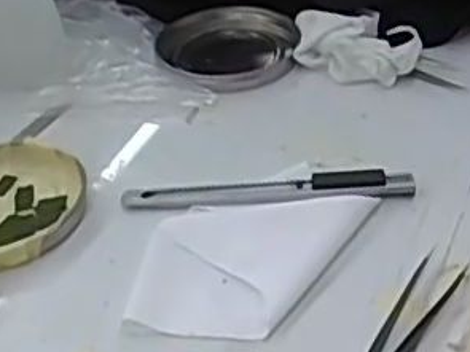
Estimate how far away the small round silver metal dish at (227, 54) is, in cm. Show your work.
Edge pixels: (154, 50), (299, 41)
Physical span ≈ 7.9 cm
Apparent span = √((299 − 154)² + (50 − 41)²) = 145 px
Focal length ≈ 900 px
Distance = focal length × physical span / apparent span = 900 × 7.9 / 145 = 49.0 cm
